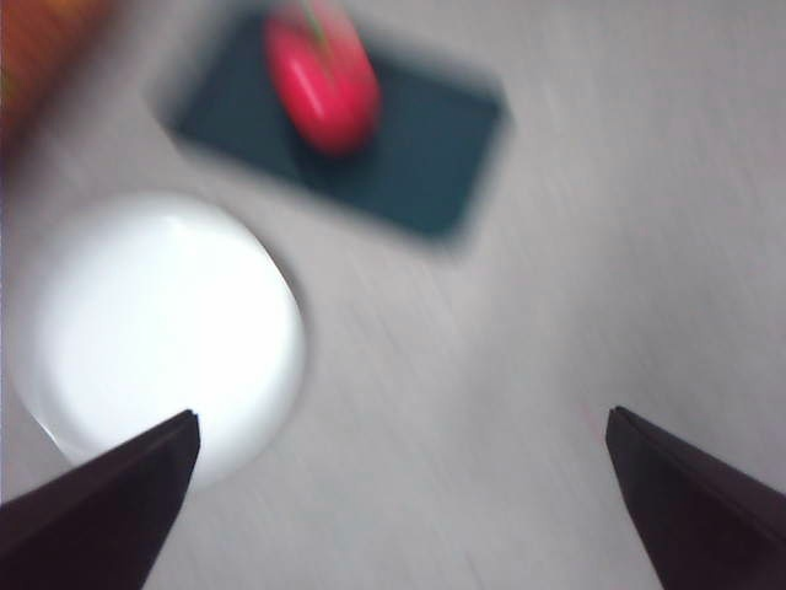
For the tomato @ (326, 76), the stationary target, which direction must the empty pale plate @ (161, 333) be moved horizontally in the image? right
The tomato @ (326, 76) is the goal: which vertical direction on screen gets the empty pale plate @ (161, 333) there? up
